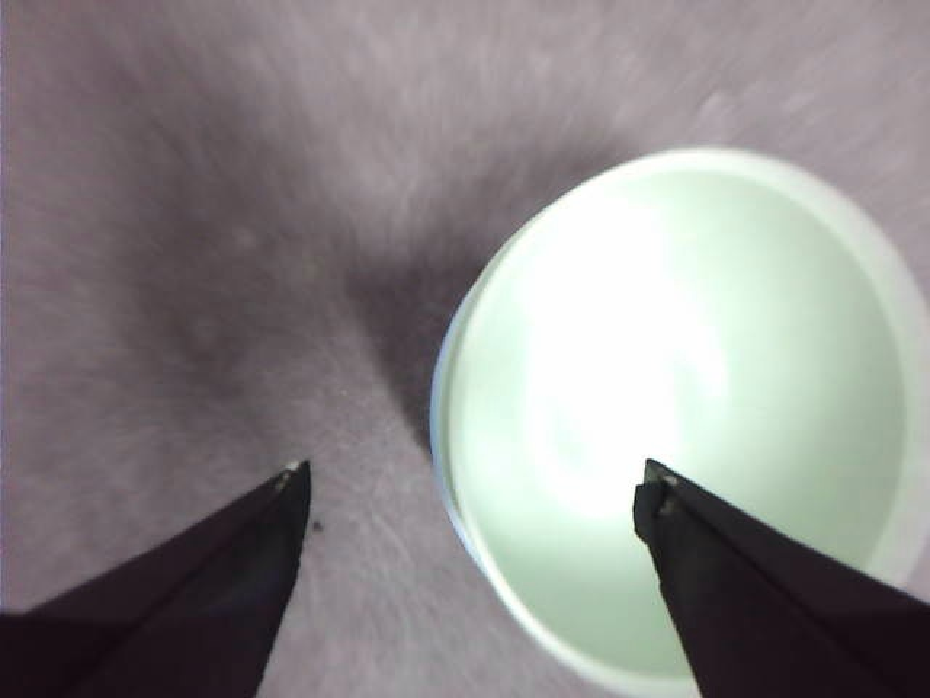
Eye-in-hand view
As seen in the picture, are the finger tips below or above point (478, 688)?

above

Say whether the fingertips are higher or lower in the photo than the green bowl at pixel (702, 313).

lower

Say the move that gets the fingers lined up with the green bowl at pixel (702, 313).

right: 82 millimetres, then up: 0 millimetres

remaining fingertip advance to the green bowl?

114 millimetres

